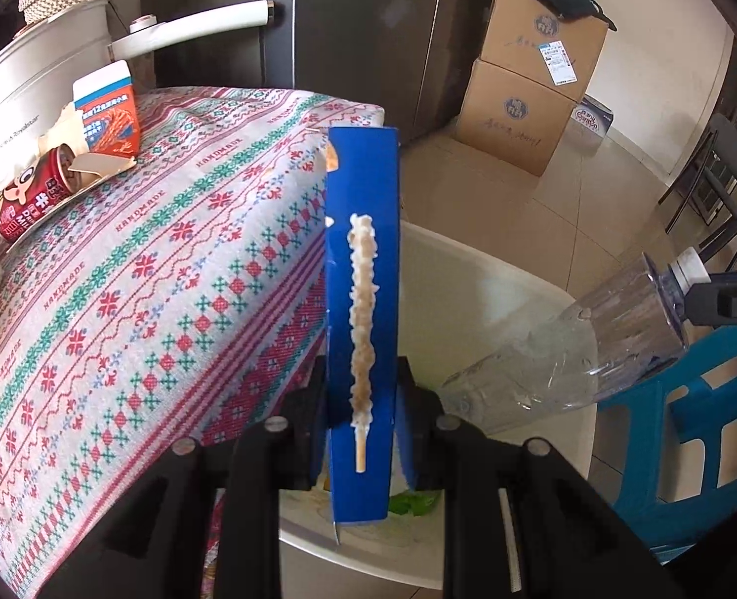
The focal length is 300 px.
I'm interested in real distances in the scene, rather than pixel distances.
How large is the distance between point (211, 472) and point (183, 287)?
0.279ft

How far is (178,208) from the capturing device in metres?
0.144

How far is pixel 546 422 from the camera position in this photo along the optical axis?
19.9 centimetres

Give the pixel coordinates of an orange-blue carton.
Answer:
(109,113)

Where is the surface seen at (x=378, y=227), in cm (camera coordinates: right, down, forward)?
(0.3, -2.2, 9.1)

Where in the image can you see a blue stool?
[690,425]

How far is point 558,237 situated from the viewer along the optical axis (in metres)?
0.664

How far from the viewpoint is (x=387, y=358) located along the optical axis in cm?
9.6

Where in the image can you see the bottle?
[571, 356]

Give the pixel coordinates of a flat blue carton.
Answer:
(362, 296)

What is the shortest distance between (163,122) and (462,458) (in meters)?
0.337

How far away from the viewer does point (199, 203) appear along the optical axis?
0.147 meters

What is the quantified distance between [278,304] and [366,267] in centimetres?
5.7

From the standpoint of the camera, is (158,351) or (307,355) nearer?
(158,351)

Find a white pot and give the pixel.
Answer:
(38,84)

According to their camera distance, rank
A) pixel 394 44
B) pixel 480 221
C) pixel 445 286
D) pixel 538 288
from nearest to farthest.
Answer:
1. pixel 538 288
2. pixel 445 286
3. pixel 394 44
4. pixel 480 221

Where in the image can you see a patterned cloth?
[151,286]

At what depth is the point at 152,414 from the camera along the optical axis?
8.8 cm

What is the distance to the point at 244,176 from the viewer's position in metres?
0.160

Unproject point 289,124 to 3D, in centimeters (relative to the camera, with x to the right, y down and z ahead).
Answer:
(-5.8, -12.9, 19.2)

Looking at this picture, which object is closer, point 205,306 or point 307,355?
point 205,306

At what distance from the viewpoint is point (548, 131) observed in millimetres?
687

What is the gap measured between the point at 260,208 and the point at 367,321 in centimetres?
8.4
